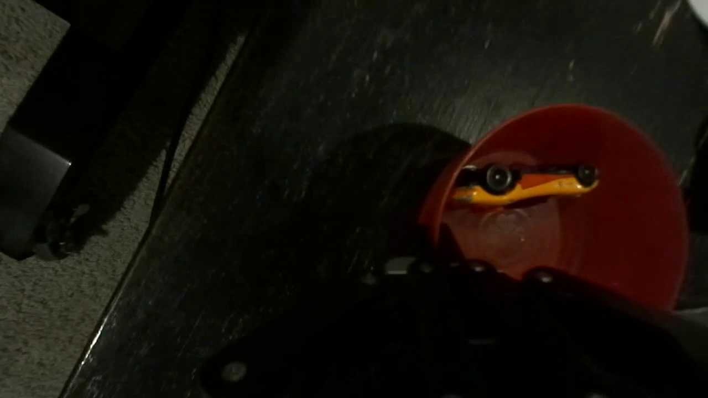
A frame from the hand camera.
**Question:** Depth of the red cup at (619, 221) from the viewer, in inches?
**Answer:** Approximately 7.6 in

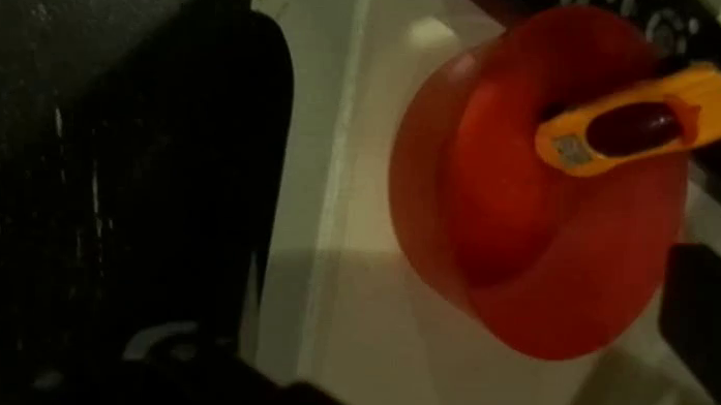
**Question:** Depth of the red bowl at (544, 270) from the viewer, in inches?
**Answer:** Approximately 12.0 in

